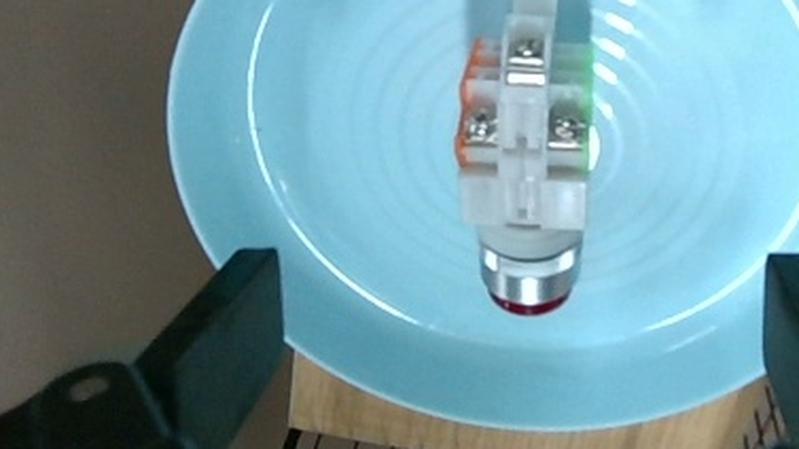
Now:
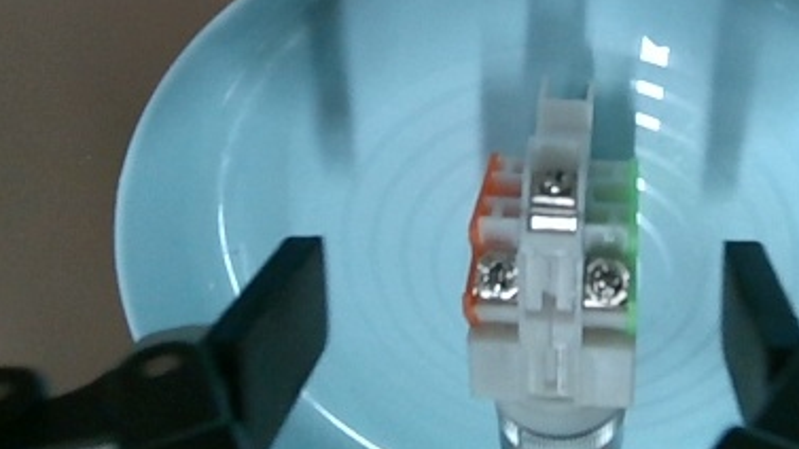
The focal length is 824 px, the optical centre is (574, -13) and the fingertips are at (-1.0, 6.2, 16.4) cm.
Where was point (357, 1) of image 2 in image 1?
out of view
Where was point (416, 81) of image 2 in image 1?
out of view
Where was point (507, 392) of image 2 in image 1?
[488, 219]
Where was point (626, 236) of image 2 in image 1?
[582, 93]
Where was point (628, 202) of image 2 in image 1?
[585, 71]
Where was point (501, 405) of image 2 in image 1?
[482, 236]
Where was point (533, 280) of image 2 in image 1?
[509, 123]
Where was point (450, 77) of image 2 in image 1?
out of view
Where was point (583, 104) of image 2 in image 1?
out of view
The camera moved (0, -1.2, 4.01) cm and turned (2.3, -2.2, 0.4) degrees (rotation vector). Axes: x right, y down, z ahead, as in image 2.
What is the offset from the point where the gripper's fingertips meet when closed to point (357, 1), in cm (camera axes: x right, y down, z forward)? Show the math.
In image 1: out of view, so can't triangulate
Estimated depth ≈ 15.5 cm
Right of the camera = (x - centre x) * depth / focal length = (357 - 574) * 15.5 / 824 = -4.1 cm
Down from the camera = (y - centre y) * depth / focal length = (1 - (-13)) * 15.5 / 824 = 0.3 cm
Offset = (right, down, depth) - fingertips = (-4.1, 0.3, 15.5) - (-1.0, 6.2, 16.4) = (-3.1, -5.9, -0.9) cm
If I closed now, would that point be between the fingertips? no
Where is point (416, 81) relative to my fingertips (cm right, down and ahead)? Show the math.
In image 1: out of view, so can't triangulate
Estimated depth ≈ 16.7 cm
Right of the camera = (x - centre x) * depth / focal length = (416 - 574) * 16.7 / 824 = -3.2 cm
Down from the camera = (y - centre y) * depth / focal length = (81 - (-13)) * 16.7 / 824 = 1.9 cm
Offset = (right, down, depth) - fingertips = (-3.2, 1.9, 16.7) - (-1.0, 6.2, 16.4) = (-2.2, -4.3, 0.3) cm
If I closed now, would that point be between the fingertips? no
